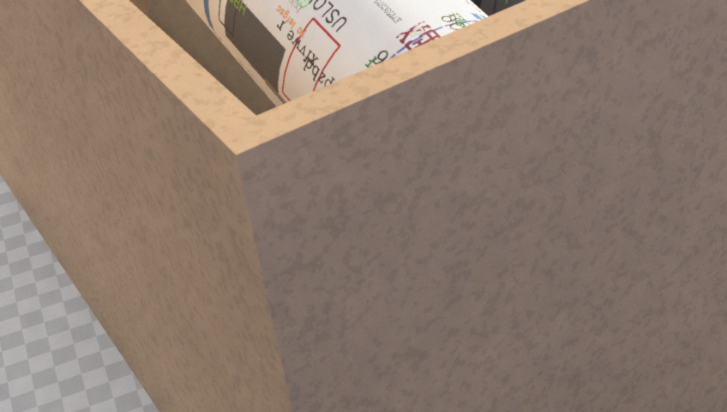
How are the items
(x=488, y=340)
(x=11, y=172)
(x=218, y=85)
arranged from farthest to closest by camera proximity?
1. (x=11, y=172)
2. (x=488, y=340)
3. (x=218, y=85)

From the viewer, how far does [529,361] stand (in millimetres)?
251

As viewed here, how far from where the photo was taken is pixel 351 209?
7.82 inches

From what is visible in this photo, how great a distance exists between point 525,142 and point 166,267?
94 millimetres

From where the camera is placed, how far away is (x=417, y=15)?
0.841 ft

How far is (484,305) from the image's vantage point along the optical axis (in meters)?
0.23

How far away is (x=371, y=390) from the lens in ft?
0.74

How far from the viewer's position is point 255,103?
35.0 centimetres

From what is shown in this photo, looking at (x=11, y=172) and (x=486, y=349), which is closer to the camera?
(x=486, y=349)

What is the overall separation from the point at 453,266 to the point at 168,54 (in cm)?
6.8

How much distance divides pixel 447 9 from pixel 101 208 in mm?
110

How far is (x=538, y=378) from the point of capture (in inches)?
10.09

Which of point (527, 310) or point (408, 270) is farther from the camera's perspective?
point (527, 310)

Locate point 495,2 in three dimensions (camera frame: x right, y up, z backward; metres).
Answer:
(0.052, 0.080, -0.447)

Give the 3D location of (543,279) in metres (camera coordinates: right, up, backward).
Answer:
(0.038, -0.015, -0.239)

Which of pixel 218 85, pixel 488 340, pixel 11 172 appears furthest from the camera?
pixel 11 172

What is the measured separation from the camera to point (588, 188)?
0.23 metres

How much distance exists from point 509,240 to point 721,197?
63 mm

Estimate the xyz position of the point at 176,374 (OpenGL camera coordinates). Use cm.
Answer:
(-5.1, -4.6, -31.2)

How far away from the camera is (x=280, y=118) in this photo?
0.19 metres

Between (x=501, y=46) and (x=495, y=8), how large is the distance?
255 mm
